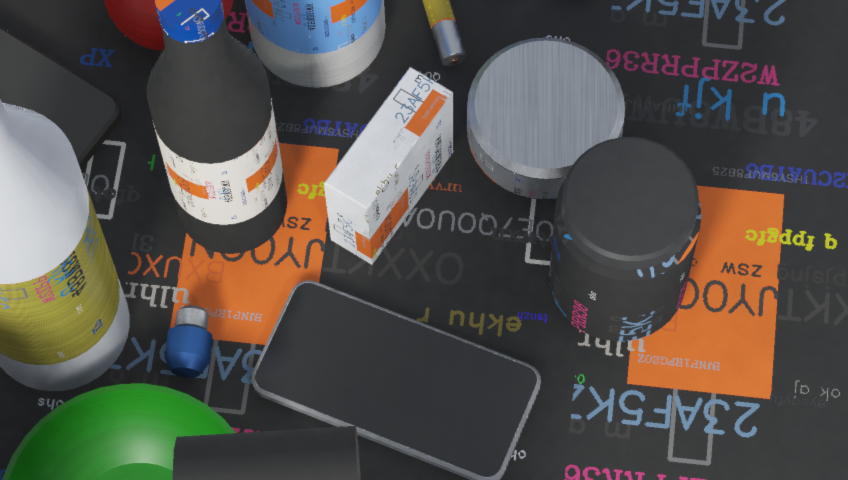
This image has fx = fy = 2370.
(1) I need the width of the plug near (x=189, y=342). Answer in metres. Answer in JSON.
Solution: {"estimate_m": 0.02}
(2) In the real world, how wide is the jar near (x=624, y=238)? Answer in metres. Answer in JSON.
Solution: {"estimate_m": 0.07}
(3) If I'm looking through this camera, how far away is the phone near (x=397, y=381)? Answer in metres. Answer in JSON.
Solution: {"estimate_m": 1.24}
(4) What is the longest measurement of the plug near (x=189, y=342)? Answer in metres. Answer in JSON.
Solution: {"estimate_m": 0.04}
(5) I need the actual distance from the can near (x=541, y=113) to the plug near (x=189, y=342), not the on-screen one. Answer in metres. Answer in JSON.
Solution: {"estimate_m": 0.22}
